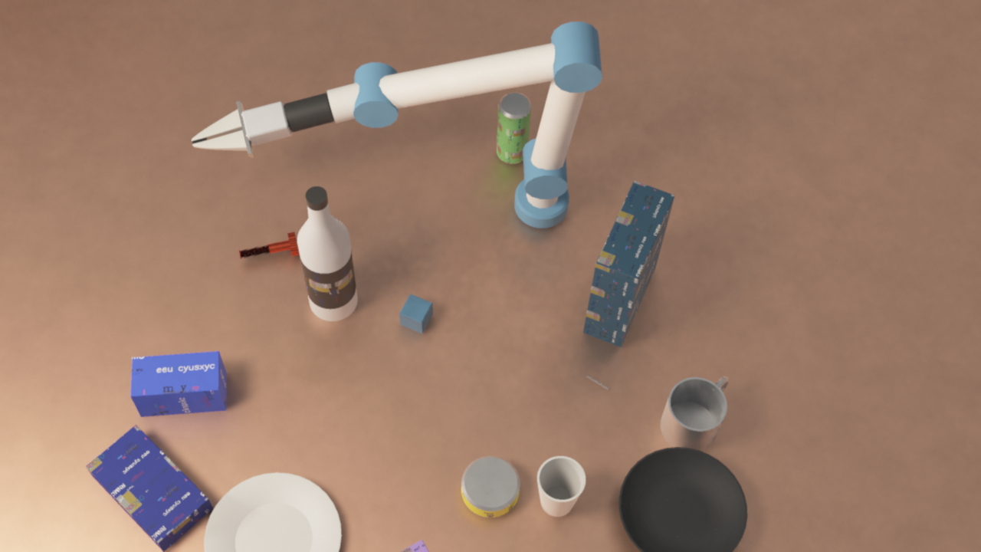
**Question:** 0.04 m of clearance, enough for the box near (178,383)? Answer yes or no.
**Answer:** No.

